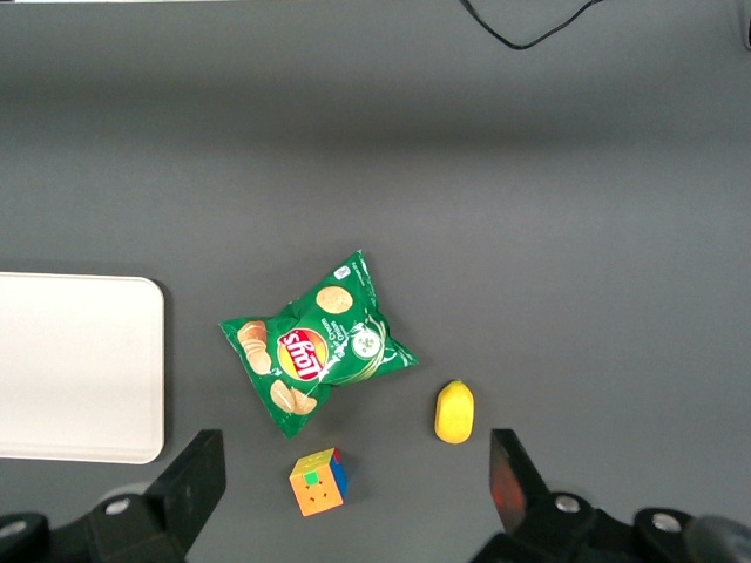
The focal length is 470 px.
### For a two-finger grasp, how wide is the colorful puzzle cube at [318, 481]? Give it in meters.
0.063 m.

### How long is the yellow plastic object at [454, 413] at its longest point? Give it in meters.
0.079 m.

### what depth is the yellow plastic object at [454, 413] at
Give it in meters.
0.569 m.

